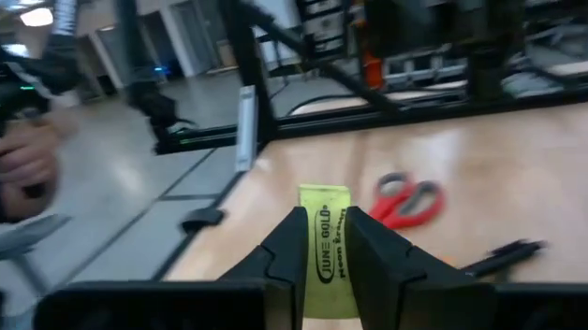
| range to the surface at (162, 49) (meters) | 5.0 |
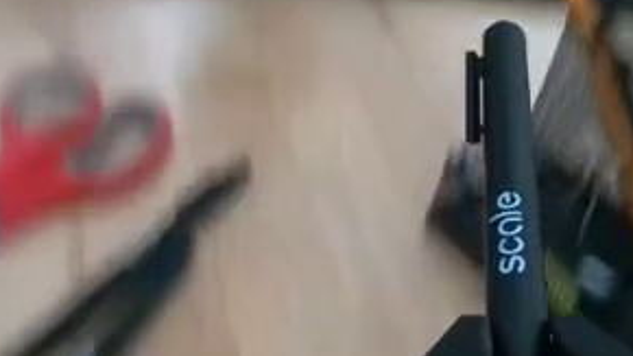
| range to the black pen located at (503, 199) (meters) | 0.1 |
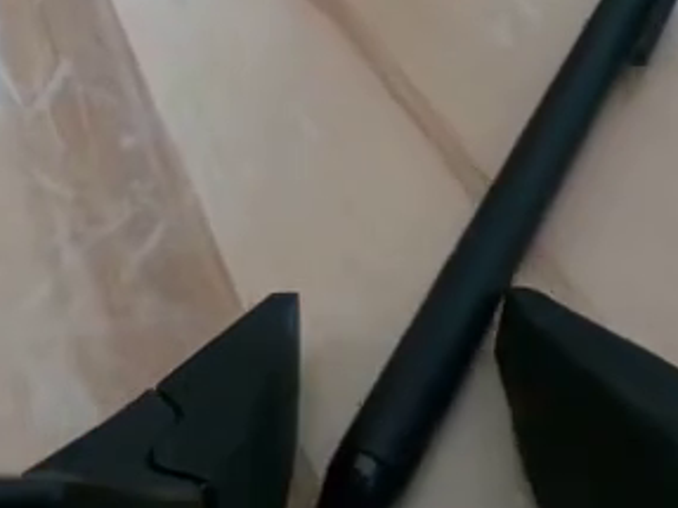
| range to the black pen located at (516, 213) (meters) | 0.1 |
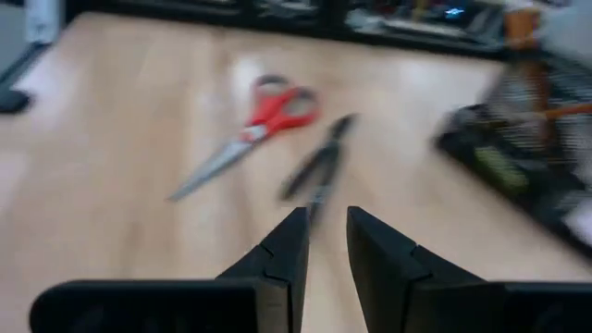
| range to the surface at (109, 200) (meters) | 0.2 |
